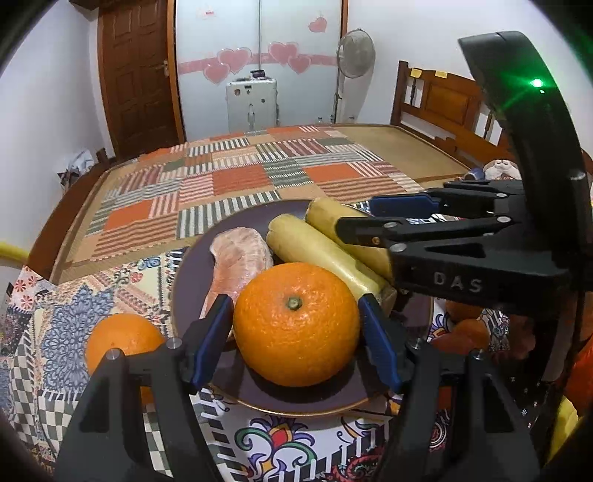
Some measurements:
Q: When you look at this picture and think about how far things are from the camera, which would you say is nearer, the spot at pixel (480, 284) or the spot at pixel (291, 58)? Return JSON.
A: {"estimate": "spot at pixel (480, 284)"}
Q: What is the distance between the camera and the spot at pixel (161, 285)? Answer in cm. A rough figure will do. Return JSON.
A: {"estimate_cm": 18}
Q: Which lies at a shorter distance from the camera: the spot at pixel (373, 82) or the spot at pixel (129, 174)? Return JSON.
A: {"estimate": "spot at pixel (129, 174)"}
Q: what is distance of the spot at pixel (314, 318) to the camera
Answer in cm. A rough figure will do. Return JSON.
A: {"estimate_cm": 9}
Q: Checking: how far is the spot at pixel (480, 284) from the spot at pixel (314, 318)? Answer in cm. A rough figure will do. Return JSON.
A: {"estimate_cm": 7}
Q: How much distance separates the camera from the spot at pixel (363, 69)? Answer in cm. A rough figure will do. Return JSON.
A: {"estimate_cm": 136}
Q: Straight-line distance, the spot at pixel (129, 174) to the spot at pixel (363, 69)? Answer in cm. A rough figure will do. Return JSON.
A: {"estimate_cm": 172}
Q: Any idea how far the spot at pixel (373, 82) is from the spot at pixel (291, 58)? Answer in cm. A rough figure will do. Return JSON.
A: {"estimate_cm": 73}
